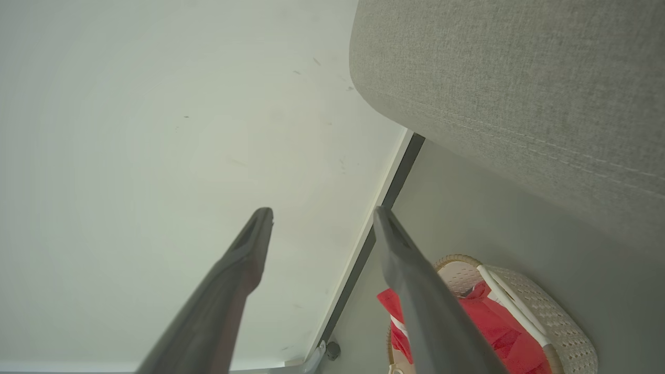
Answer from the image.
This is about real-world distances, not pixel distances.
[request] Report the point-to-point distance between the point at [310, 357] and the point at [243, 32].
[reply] 1.133 m.
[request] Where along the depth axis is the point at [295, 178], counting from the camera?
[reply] 0.683 m.
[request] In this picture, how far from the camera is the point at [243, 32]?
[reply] 0.515 m.
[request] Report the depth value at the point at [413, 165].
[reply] 0.744 m.
